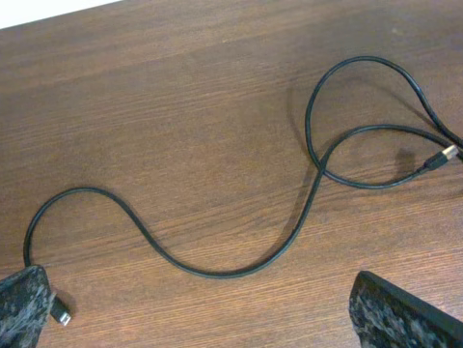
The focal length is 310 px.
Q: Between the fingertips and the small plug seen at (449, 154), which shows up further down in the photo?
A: The fingertips.
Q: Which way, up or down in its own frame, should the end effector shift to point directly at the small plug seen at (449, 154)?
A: Down.
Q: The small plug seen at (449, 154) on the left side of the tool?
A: No.
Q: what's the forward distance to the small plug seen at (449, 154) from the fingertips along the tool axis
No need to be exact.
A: About 24 centimetres.
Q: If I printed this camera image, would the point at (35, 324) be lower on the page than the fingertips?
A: Yes.
